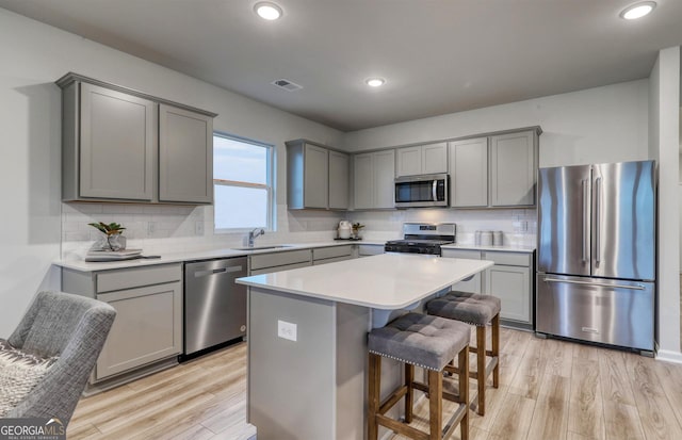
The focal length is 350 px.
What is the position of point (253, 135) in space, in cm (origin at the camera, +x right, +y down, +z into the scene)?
(-109, -104, 428)

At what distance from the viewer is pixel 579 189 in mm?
3344

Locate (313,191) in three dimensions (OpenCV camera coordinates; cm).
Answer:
(-38, -40, 482)

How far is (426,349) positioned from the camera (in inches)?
62.1

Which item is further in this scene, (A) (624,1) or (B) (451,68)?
(B) (451,68)

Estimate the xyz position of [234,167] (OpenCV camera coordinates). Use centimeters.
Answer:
(-127, -63, 414)

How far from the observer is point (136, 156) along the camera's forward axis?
2877mm

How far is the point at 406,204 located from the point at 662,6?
10.1 feet

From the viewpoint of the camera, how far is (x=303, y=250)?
4.14m

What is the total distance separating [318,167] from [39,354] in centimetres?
391

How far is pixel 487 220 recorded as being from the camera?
15.0ft

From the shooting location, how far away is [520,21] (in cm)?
262

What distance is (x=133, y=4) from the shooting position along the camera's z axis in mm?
2398

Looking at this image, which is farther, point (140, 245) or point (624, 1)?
point (140, 245)

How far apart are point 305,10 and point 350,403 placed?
8.32ft

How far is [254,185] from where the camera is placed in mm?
4371

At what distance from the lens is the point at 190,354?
3.05 metres

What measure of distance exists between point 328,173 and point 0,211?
3.51 metres

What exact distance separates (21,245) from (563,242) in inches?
182

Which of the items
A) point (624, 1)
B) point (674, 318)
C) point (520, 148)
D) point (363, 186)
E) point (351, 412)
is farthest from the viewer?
point (363, 186)

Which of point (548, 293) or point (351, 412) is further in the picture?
point (548, 293)

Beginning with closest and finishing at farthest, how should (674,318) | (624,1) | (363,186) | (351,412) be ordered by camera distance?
(351,412)
(624,1)
(674,318)
(363,186)

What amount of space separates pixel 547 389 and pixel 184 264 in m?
2.97
